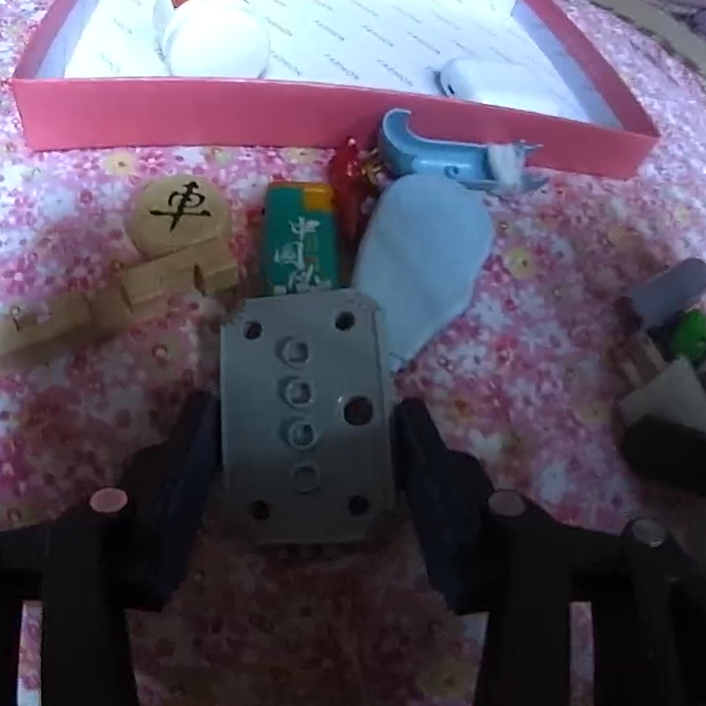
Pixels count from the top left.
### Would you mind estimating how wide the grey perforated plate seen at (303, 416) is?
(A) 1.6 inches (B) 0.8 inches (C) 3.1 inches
(A) 1.6 inches

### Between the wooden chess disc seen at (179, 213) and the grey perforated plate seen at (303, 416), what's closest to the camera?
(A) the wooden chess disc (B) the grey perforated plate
(B) the grey perforated plate

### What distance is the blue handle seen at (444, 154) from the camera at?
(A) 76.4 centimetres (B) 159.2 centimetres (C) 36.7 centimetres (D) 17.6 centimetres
(D) 17.6 centimetres

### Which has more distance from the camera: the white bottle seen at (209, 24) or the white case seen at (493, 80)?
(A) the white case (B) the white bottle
(A) the white case

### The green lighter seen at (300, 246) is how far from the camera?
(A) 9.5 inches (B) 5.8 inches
(B) 5.8 inches

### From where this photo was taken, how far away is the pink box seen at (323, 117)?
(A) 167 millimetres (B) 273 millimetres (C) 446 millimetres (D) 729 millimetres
(A) 167 millimetres

